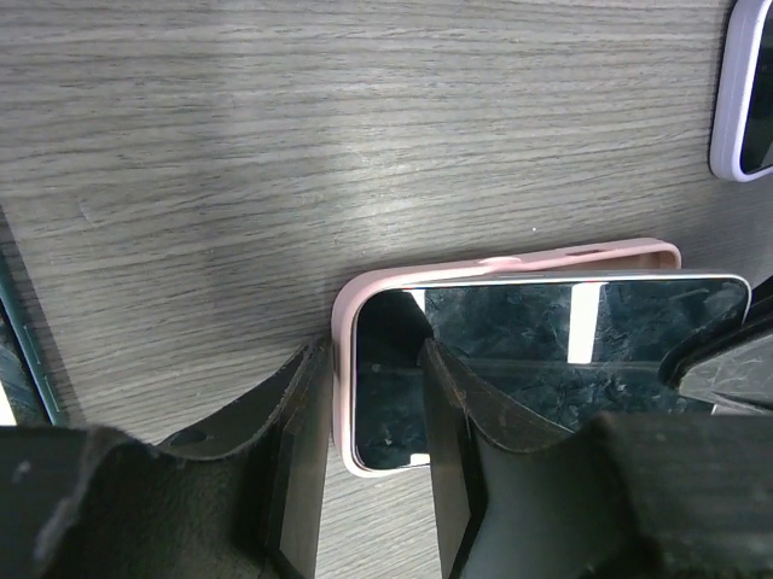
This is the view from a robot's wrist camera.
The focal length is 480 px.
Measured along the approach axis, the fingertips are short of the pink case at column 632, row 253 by 4.5 cm.
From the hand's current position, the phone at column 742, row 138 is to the right.
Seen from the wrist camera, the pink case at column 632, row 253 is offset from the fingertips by 9.8 cm to the right.
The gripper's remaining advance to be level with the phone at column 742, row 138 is 8.4 cm.
